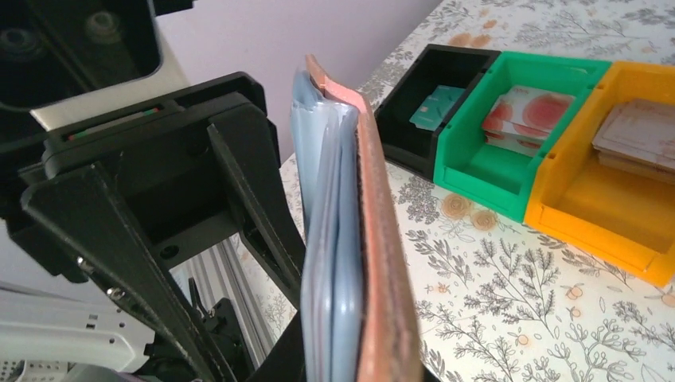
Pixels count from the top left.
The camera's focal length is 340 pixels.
please estimate depth for pixel (x=529, y=266)
=> The camera is 36.4 centimetres from pixel (x=529, y=266).
please estimate depth for pixel (x=459, y=33)
=> The camera is 60.7 centimetres from pixel (x=459, y=33).
please estimate depth for pixel (x=425, y=247)
=> The camera is 44.0 centimetres from pixel (x=425, y=247).
